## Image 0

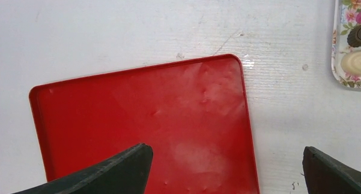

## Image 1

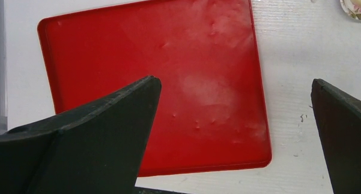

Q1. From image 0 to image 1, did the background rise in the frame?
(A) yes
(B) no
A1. A

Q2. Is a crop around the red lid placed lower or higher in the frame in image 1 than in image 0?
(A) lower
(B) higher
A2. B

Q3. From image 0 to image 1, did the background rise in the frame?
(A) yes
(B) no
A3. A

